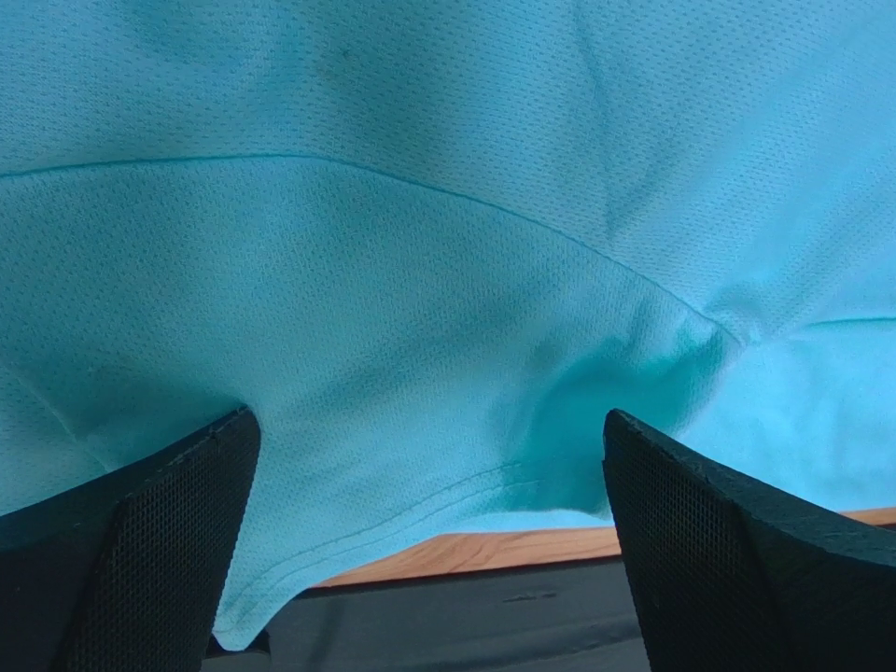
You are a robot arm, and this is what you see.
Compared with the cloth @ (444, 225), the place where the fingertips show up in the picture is lower.
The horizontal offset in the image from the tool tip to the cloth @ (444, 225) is 0.4 centimetres to the right.
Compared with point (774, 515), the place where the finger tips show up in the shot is higher.
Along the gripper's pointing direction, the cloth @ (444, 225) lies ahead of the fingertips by 2.7 centimetres.
